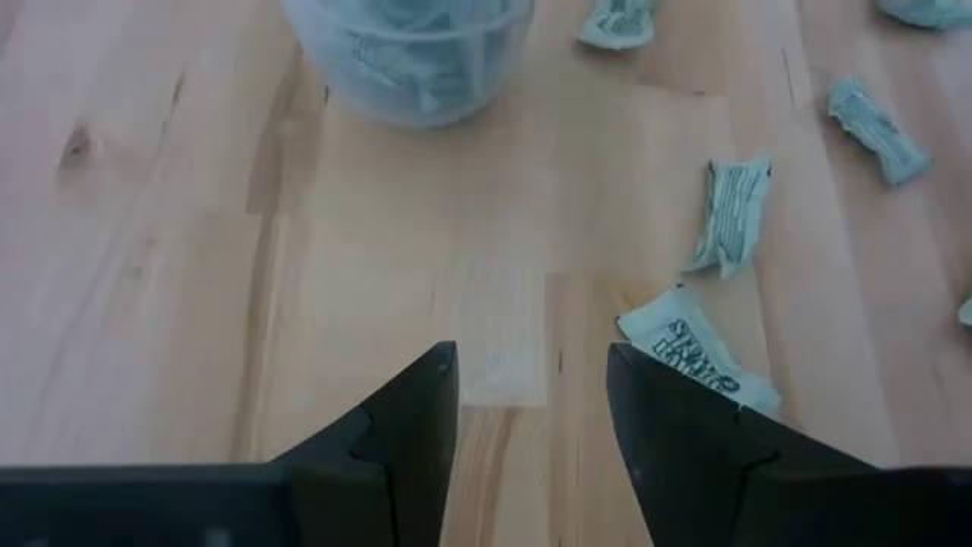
Operator: After going 3.3 cm forward, am I still short of the bin at column 406, row 61? Yes or no?
Robot: Yes
Operator: teleop check: sideways distance from claw to the bin at column 406, row 61?
Robot: Left: 3.6 cm
Operator: Find how much the bin at column 406, row 61 is above or below the end effector axis, per the wrist camera.
Robot: Up: 6.7 cm
